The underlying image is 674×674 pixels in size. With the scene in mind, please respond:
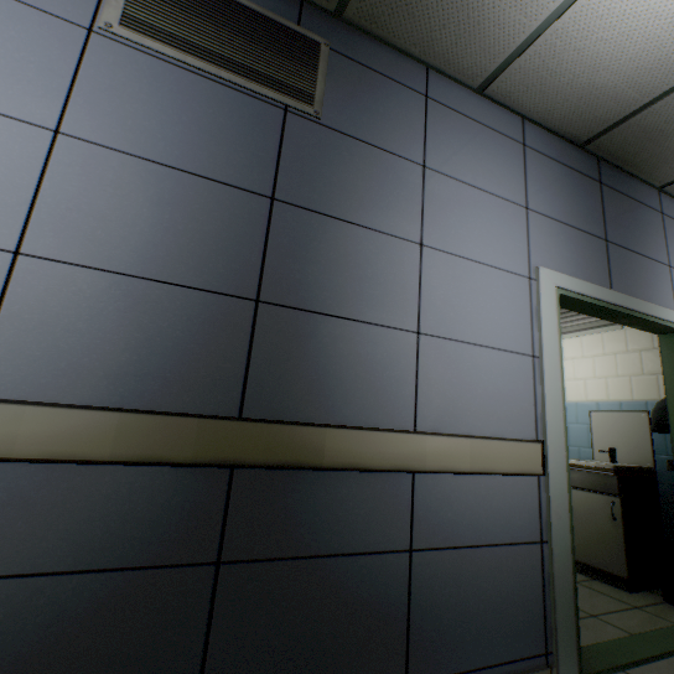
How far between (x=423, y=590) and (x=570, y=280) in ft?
6.55

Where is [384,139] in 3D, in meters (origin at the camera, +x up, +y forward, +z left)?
(1.09, 2.10, -0.26)

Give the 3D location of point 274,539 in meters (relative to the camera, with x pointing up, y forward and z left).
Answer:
(-0.76, 1.57, 0.23)

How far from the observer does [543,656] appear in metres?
1.98

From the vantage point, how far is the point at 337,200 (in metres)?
1.92

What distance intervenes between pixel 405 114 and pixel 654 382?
11.7 ft

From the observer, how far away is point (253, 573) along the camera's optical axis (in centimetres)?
152

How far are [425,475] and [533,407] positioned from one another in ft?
2.68

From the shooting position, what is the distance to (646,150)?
2771 mm

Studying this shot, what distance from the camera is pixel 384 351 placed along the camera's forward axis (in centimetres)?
189

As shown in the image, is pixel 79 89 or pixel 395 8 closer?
pixel 79 89

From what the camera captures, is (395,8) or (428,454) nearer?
(428,454)

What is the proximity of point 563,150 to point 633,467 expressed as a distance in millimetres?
2848

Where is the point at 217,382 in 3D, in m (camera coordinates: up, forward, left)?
(-0.17, 1.57, 0.46)

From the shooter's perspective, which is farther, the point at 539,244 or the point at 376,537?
the point at 539,244

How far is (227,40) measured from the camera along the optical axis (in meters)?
1.80

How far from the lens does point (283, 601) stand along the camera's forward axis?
155 cm

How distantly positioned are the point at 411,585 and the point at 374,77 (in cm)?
256

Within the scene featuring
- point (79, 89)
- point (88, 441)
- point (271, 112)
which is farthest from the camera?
point (271, 112)

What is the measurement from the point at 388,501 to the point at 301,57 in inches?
86.2

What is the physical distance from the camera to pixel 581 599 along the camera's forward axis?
3078 millimetres

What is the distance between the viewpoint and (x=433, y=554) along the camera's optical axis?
1.83 metres

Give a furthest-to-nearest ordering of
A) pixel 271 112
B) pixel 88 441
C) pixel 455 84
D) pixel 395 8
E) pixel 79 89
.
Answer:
pixel 455 84
pixel 395 8
pixel 271 112
pixel 79 89
pixel 88 441
